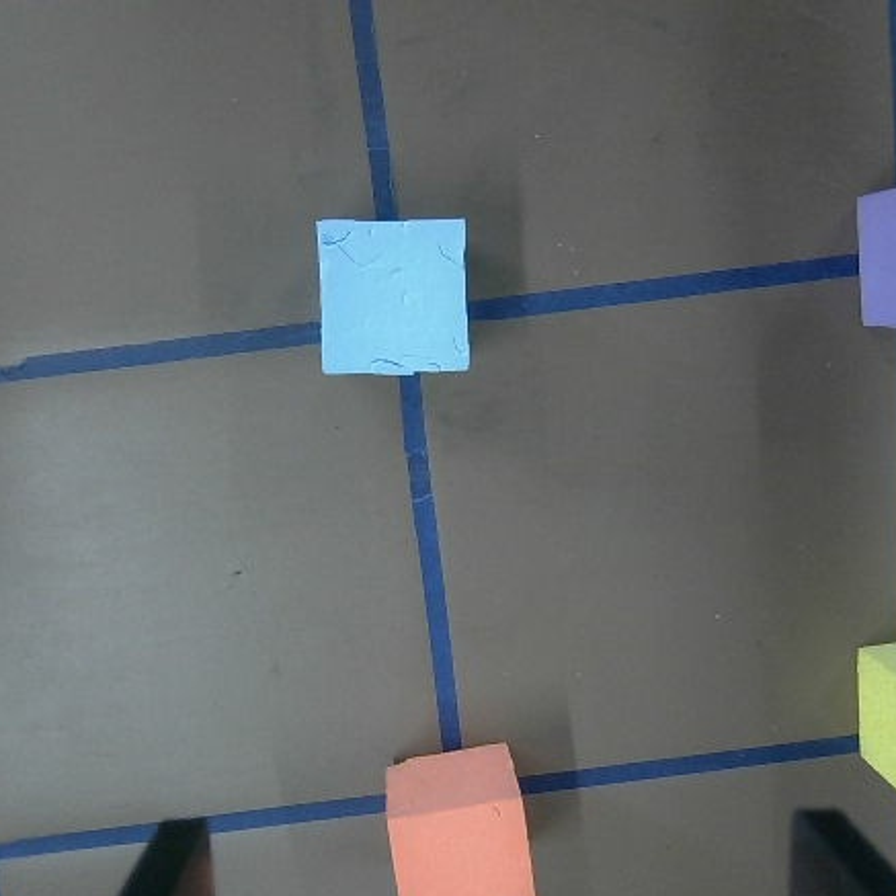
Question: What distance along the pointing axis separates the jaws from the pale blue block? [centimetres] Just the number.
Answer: 23.4

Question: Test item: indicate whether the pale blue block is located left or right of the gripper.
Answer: left

